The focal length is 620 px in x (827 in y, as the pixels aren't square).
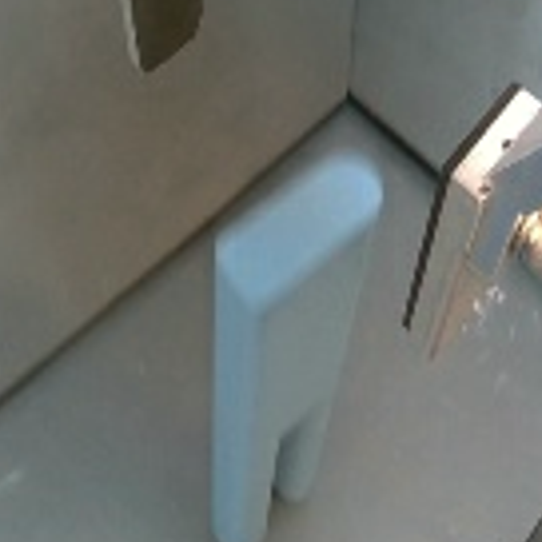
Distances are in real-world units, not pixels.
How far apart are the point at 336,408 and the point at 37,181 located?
17.2 cm

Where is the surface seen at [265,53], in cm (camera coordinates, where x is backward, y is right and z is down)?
(-37.9, -0.4, -9.9)

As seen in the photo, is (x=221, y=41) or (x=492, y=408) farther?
(x=221, y=41)

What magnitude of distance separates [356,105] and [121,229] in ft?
0.592

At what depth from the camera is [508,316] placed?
1.162 ft

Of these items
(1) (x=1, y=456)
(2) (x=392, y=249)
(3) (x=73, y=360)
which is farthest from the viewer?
(2) (x=392, y=249)

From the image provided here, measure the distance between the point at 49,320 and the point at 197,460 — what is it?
0.300 feet

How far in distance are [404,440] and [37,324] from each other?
189 millimetres

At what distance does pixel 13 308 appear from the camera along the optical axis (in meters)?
0.300

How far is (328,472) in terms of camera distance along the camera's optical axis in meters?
0.302

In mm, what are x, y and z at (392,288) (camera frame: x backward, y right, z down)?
(-358, 69, 8)

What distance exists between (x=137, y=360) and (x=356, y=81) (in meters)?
0.206

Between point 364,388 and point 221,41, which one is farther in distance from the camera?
point 221,41

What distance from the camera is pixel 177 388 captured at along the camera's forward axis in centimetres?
31.7

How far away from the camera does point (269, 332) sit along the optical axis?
172 mm

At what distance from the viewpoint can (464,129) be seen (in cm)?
38.5

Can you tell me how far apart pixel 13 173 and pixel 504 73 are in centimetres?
28.1

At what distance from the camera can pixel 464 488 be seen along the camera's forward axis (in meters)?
0.304

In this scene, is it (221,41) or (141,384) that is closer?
(141,384)

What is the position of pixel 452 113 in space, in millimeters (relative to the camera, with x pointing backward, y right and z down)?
(-389, 112, -73)

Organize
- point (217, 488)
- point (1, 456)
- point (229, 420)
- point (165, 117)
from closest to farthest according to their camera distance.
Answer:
point (229, 420), point (217, 488), point (1, 456), point (165, 117)

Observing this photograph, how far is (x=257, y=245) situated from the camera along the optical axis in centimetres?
16.9

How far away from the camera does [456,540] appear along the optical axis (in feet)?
0.957
